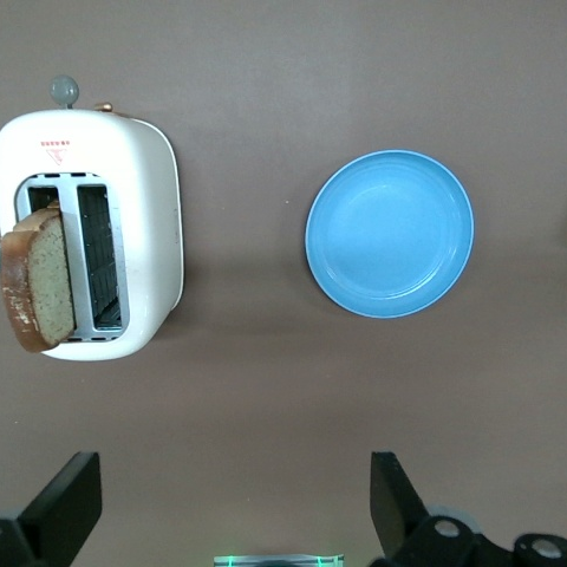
**Question:** If the image is split into two equal columns numbered 0 and 1 from the right, which holds the blue plate seen at [389, 223], column 1 or column 0?
**Answer:** column 0

**Question:** To hide the blue plate seen at [389, 223], which half of the photo should you cover, the left or right?
**Answer:** right

